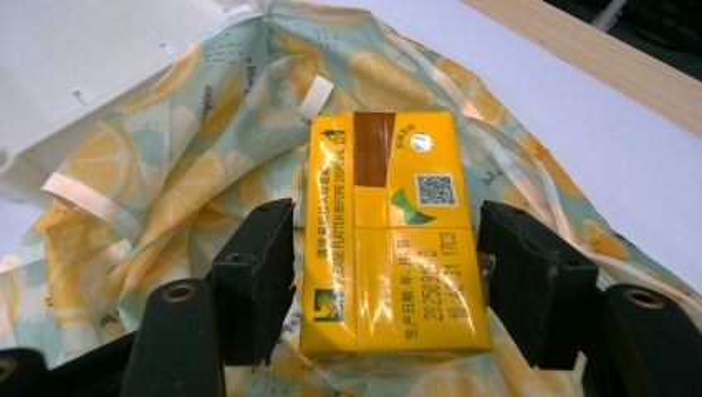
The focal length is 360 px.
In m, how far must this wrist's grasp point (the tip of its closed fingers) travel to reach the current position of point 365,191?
0.017

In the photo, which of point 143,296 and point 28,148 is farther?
point 28,148

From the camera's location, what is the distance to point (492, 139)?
0.616 feet

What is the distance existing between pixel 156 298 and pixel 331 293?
0.126 ft

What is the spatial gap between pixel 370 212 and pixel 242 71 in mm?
110

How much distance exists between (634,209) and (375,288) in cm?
20.9

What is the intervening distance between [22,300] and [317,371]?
0.137 meters

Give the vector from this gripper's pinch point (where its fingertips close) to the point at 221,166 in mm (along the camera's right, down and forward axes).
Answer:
(-66, -21, 46)

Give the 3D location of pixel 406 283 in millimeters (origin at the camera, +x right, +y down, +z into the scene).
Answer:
(14, 21, 87)

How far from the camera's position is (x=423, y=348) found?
0.082 m

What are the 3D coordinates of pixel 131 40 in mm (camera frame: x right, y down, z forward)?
(-156, -112, 254)

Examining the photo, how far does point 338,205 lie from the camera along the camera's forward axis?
96mm

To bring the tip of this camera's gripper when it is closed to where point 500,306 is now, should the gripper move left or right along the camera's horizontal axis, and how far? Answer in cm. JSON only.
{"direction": "right", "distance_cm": 2.9}

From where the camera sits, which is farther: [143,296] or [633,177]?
[633,177]

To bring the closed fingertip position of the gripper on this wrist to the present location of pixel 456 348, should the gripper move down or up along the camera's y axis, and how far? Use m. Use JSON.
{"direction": "down", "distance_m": 0.028}

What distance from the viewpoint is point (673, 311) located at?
0.061m

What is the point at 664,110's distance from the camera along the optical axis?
0.280 m

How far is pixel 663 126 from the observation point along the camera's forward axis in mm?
246

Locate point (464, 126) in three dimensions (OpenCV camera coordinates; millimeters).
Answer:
(60, -38, 190)

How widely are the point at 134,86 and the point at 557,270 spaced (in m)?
0.209

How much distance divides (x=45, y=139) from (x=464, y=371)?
0.739ft

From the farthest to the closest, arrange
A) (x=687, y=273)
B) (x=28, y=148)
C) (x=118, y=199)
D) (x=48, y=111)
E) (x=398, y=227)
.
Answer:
1. (x=48, y=111)
2. (x=687, y=273)
3. (x=28, y=148)
4. (x=118, y=199)
5. (x=398, y=227)

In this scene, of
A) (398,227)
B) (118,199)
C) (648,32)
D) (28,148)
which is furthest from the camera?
(648,32)

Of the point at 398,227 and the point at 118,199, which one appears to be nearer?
the point at 398,227

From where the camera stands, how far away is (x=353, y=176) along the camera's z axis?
102 mm

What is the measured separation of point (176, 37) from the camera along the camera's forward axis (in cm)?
25.6

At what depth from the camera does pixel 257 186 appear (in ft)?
0.594
